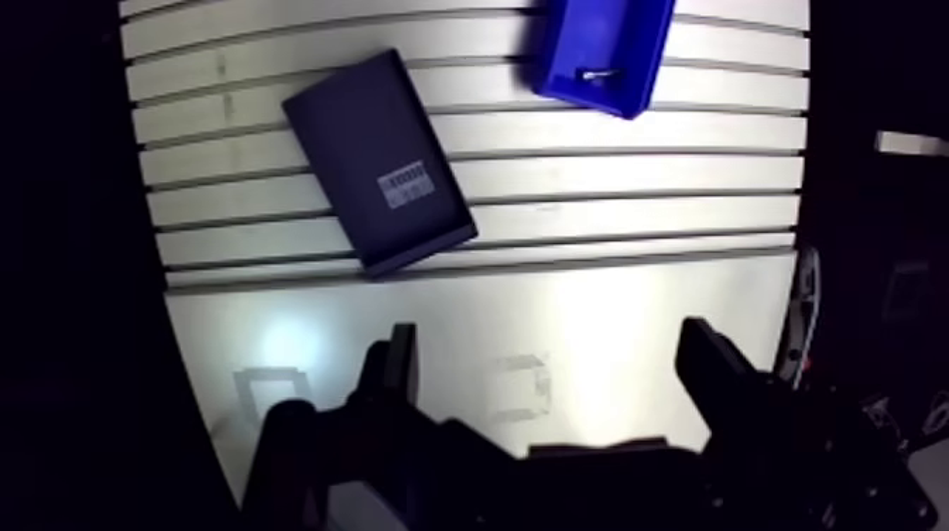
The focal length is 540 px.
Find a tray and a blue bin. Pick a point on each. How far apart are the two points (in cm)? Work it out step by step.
Tray: pixel (355, 129), depth ≈ 53.4 cm
Blue bin: pixel (634, 34), depth ≈ 49.6 cm
Difference in the image plane ≈ 30.2 cm
Depth difference = 53.4 − 49.6 = 3.8 cm
Straight-line distance = √(difference in the image plane² + depth difference²) = √(30.2² + 3.8²) = 30.4 cm
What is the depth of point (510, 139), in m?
0.550
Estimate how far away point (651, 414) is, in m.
0.681
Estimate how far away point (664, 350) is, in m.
0.643
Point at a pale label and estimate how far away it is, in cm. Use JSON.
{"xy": [406, 185], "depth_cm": 55.9}
